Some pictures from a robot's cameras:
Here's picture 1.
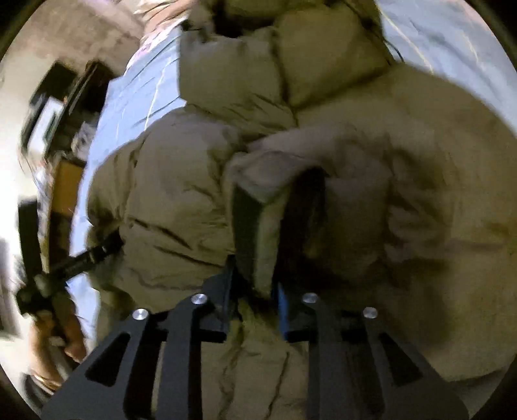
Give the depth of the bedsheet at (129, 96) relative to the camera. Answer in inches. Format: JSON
{"estimate_in": 16.8}

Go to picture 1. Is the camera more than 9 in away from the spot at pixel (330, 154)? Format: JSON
{"estimate": false}

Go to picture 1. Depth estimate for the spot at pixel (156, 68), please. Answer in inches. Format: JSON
{"estimate_in": 15.1}

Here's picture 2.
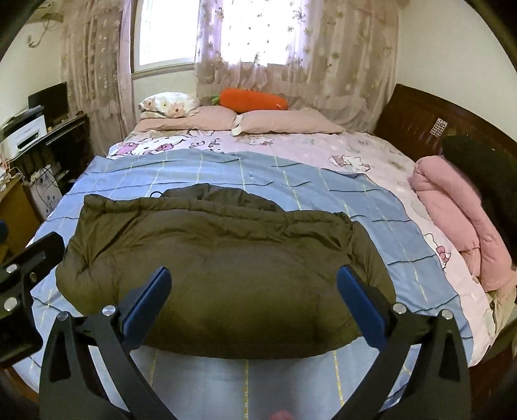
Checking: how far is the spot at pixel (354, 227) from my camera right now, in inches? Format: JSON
{"estimate_in": 12.7}

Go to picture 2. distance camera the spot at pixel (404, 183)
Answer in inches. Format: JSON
{"estimate_in": 30.0}

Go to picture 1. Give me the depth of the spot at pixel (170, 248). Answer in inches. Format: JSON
{"estimate_in": 5.5}

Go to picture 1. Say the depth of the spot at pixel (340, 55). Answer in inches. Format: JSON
{"estimate_in": 4.8}

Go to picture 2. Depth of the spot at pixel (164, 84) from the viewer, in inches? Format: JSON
{"estimate_in": 46.9}

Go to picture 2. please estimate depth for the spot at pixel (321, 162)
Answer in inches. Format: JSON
{"estimate_in": 32.2}

